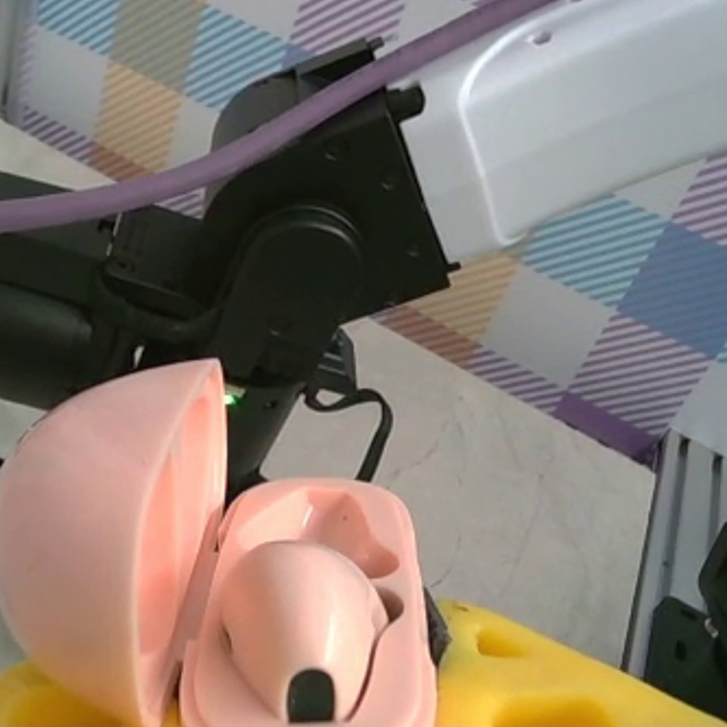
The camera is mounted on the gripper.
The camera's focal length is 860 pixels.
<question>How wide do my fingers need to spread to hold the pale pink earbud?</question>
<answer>0.5 in</answer>
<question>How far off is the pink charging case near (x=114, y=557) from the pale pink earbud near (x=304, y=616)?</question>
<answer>0.6 in</answer>
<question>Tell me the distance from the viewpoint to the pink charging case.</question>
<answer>2.3 in</answer>
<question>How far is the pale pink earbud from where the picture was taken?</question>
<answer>2.5 in</answer>
